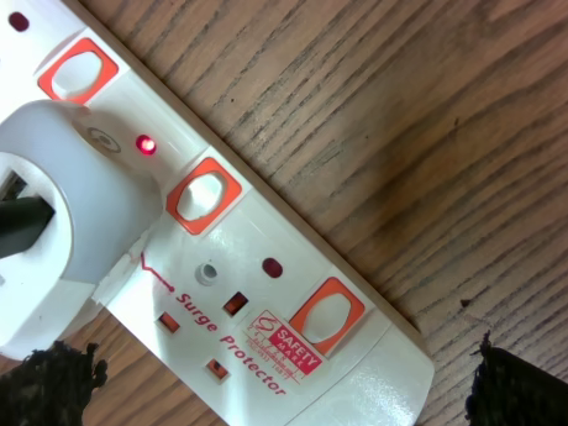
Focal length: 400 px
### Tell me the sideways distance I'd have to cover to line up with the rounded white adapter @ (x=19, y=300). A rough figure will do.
Left 7 centimetres.

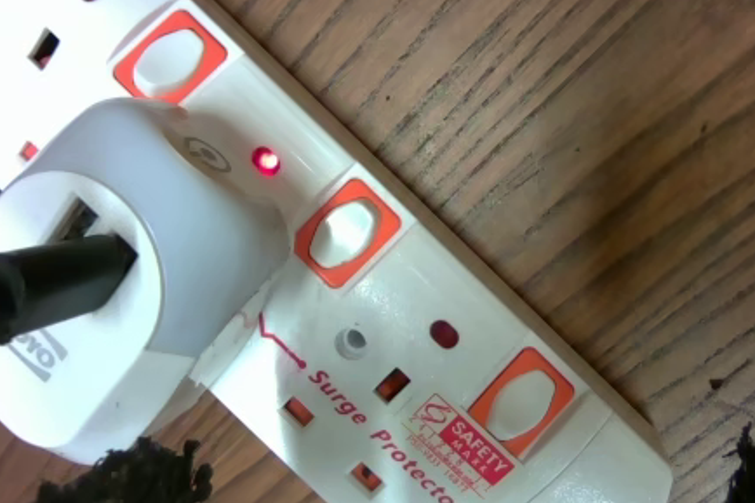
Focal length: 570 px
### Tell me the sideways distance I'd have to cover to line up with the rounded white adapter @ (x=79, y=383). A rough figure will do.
Left 7 centimetres.

